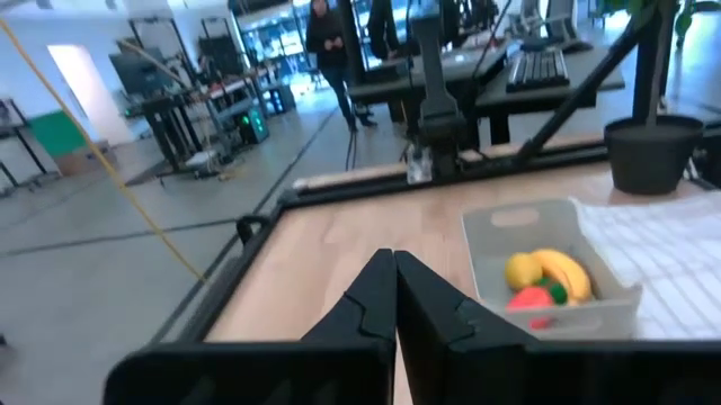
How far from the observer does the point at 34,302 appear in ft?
8.98

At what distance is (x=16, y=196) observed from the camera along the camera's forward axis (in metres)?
5.67

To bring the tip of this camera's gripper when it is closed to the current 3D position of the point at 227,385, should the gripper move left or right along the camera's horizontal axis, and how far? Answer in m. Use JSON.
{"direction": "left", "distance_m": 0.024}

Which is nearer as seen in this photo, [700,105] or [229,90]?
[700,105]

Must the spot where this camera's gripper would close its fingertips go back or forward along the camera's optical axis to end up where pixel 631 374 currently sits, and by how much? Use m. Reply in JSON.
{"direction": "back", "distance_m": 0.073}

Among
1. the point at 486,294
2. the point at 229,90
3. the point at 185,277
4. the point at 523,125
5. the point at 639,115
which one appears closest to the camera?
the point at 486,294

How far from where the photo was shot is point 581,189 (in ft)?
2.06

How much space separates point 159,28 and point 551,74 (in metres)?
5.49

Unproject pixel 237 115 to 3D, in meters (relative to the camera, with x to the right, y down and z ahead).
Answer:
(-1.988, -1.437, 5.726)

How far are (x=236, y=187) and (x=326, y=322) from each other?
4.25m

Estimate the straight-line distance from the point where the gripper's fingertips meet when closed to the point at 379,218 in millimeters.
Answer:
593

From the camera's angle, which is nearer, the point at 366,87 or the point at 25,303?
the point at 366,87

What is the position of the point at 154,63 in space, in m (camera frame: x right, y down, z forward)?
(-2.516, -1.727, 4.360)

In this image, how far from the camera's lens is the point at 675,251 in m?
0.42

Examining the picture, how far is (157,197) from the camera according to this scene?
4398 mm

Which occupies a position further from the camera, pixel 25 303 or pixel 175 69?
pixel 175 69

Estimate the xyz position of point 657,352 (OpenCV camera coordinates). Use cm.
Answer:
(2.9, 1.4, 3.5)

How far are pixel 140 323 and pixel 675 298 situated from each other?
2533 millimetres

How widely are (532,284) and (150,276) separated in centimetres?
290.9

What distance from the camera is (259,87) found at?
5.84 m

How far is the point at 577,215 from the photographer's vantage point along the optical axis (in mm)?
451

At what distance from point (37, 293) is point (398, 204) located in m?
3.46

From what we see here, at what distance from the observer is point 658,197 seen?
552 millimetres

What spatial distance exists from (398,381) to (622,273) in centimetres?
28.0

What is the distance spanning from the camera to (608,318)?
315 mm

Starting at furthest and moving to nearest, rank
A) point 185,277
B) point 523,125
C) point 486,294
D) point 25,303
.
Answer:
point 25,303 → point 185,277 → point 523,125 → point 486,294

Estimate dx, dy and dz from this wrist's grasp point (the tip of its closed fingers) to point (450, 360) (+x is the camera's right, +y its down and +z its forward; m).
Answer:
(0.004, 0.006, -0.050)
